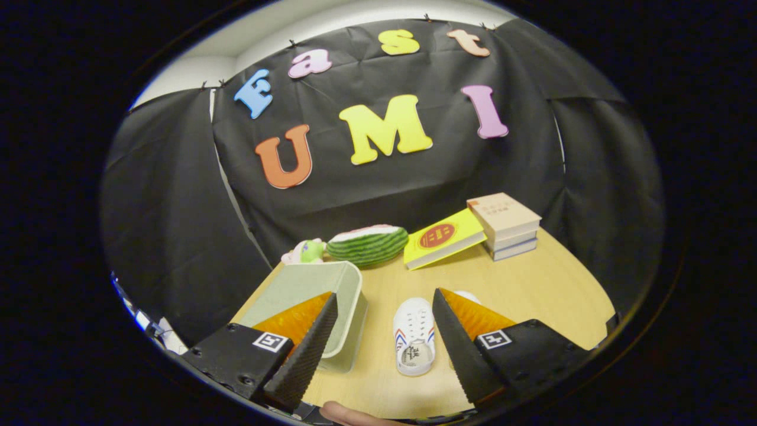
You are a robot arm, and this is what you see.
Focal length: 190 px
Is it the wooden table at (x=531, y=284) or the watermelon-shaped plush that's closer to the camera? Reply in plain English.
The wooden table is nearer.
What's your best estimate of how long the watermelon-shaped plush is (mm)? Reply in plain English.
292 mm end to end.
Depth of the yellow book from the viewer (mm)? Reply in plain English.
Estimated at 592 mm.
